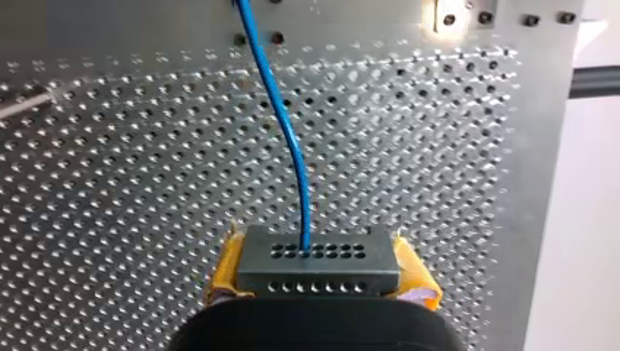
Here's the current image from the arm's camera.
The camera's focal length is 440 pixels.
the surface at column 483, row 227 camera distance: 44.3 cm
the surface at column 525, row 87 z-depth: 39.1 cm
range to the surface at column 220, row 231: 42.8 cm
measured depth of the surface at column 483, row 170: 42.1 cm
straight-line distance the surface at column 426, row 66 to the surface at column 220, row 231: 24.3 cm
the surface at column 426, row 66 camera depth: 38.0 cm
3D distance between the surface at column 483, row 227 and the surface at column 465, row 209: 2.9 cm
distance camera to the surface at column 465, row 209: 43.5 cm
